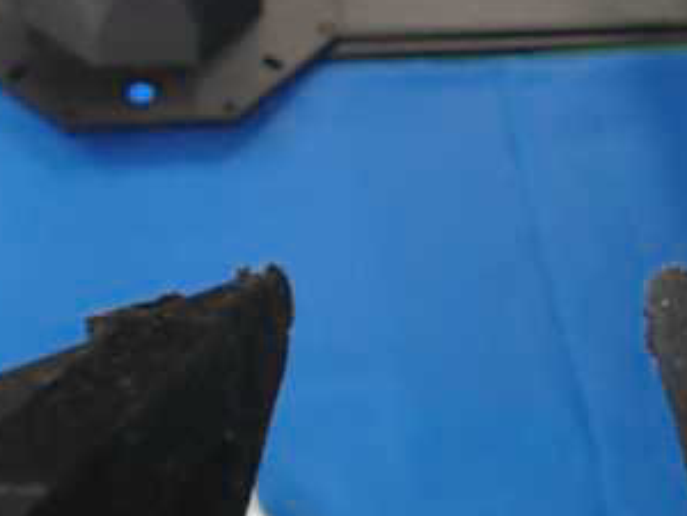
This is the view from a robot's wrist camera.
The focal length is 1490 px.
Need depth of the spot at pixel <324, 99> from the camera. Measure in mm. Leave out the unit. Answer: 754
Does the spot at pixel <40, 111> sit beyond the 2000 mm mark from the camera? Answer yes or no. Answer: no
Calculate the distance from the spot at pixel <649, 430> to the spot at pixel <362, 356>. Measure in mm. Leave out the unit. Answer: 132
Tell me the distance from the viewpoint to the spot at pixel <495, 480>. Measure in mm. Leave out the unit. Answer: 640
